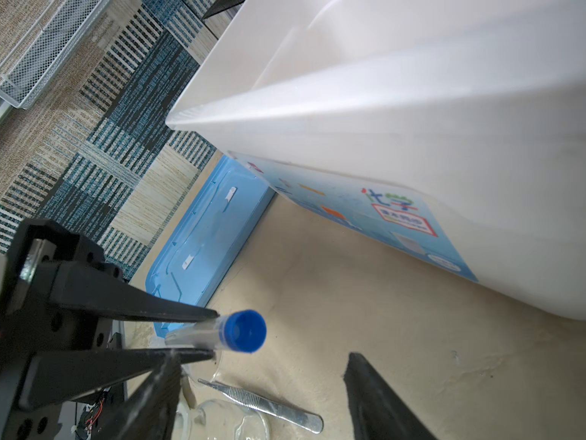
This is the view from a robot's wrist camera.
- is the large white plastic bin near (438, 120) on the right or left of the robot hand in this shot? Return JSON.
- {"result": "right"}
- Which way in the image, up or down, should the robot move the large white plastic bin near (438, 120) to put it at the test tube near (238, 330)? Return JSON.
- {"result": "down"}
- When the test tube near (238, 330) is the comparison point, does the large white plastic bin near (438, 120) sit farther from the camera or closer to it? Return JSON.
- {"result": "closer"}
